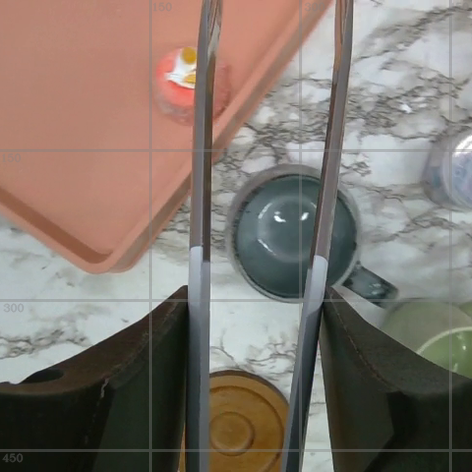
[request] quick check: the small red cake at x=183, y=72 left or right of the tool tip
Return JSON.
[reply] {"answer": "left"}
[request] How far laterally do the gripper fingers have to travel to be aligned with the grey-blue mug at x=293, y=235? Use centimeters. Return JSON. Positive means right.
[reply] {"right_cm": 2}
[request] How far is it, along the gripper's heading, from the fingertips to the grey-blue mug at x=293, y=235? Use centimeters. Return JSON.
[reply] {"answer_cm": 14}
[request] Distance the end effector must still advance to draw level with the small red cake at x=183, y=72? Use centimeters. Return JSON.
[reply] {"answer_cm": 19}
